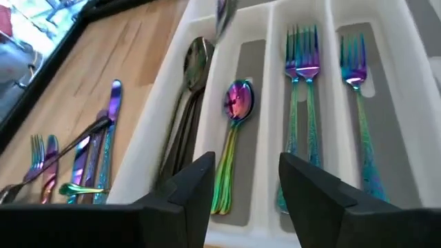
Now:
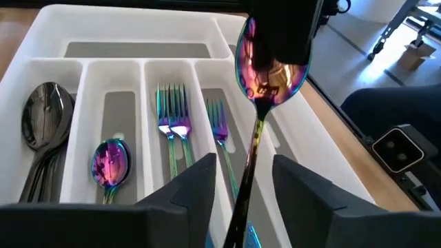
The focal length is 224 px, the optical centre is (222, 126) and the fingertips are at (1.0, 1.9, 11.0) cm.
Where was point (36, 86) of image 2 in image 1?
[191, 41]
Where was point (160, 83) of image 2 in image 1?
[288, 27]
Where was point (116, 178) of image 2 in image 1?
[241, 114]
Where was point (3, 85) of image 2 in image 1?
[173, 42]
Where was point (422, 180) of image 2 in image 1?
out of view
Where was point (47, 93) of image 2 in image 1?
[197, 45]
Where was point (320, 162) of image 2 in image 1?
out of view
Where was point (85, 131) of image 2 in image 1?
[221, 74]
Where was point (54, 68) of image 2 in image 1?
[204, 25]
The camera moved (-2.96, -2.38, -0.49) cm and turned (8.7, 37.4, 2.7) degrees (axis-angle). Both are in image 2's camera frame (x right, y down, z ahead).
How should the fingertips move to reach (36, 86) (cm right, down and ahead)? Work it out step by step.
Match in image 1: (191, 41)
Lens distortion: small, but there's too little parallax to triangulate reliably
Estimated depth ≈ 23.9 cm
Right of the camera ≈ -20.2 cm
Down from the camera ≈ -4.3 cm
From the fingertips = (right, down, depth) - fingertips = (-20.2, -4.3, 23.9) - (1.0, 1.9, 11.0) = (-21.2, -6.2, 12.9) cm
If I closed now, would that point be between the fingertips? no
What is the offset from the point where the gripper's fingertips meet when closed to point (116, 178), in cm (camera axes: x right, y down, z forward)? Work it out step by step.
Match in image 1: (241, 114)
Lens distortion: small
Corrected for the turn = (241, 114) rotated by (-8.7, -37.4, -2.7) degrees = (79, 153)
Disparity in x = 79 - 116 = -37 px
Pixels from centre = 79 - 222 = -143 px
Depth = (focal length * move right - pixels from centre * move ahead) / disparity = (224 * (-2.96) - (-143) * (-0.49)) / (-37) = (-663.04 - 70.07) / (-37) = -733.11 / (-37) = 19.8 cm
Right of the camera = (x - centre x) * depth / focal length = (116 - 222) * 19.8 / 224 = -9.4 cm
Down from the camera = (y - centre y) * depth / focal length = (178 - 126) * 19.8 / 224 = 4.6 cm
From the fingertips = (right, down, depth) - fingertips = (-9.4, 4.6, 19.8) - (1.0, 1.9, 11.0) = (-10.4, 2.7, 8.8) cm
If I closed now, would that point be between the fingertips? no
